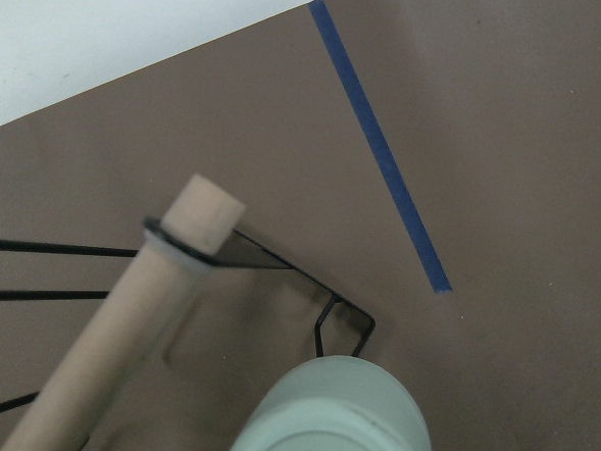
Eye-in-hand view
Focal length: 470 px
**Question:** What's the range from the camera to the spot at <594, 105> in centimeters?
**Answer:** ~28.2 centimetres

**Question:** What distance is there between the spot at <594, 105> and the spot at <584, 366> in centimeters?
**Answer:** ~15.5 centimetres

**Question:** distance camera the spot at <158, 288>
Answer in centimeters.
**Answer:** ~10.2 centimetres

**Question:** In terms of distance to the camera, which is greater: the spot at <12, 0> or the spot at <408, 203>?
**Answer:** The spot at <12, 0>

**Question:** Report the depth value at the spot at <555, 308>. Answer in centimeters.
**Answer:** ~27.0 centimetres

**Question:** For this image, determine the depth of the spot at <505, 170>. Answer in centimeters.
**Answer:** ~28.0 centimetres

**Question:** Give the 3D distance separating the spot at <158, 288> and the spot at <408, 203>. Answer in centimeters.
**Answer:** ~20.4 centimetres

